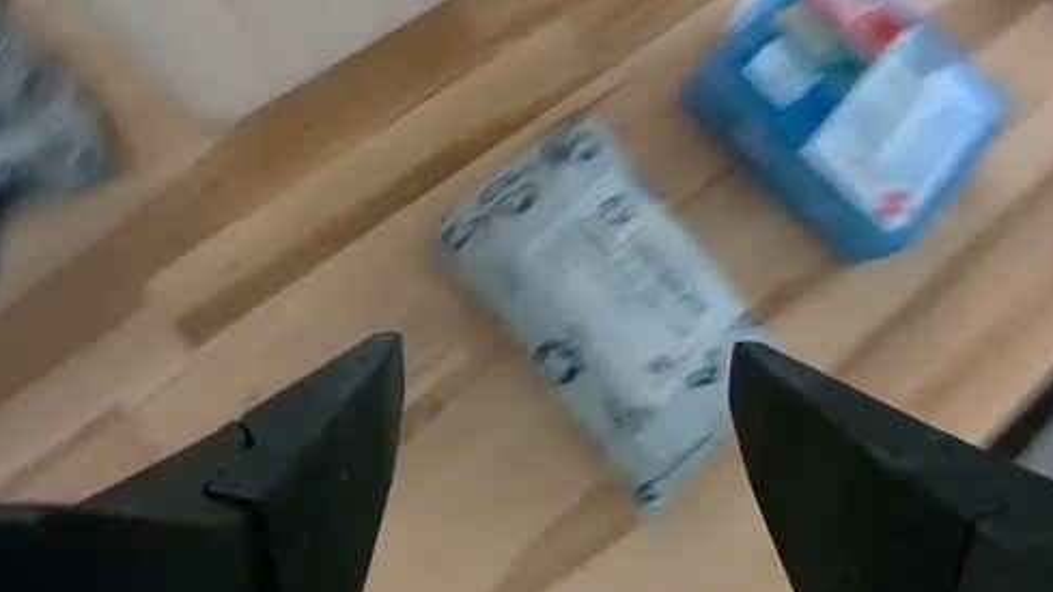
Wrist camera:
[request] Verify: width of the blue box near [847, 106] > 8.6 cm? Return a boolean.
[reply] true
[request] So how far away from us is the blue box near [847, 106] in this picture? Use cm. Just the number.
[reply] 39.6
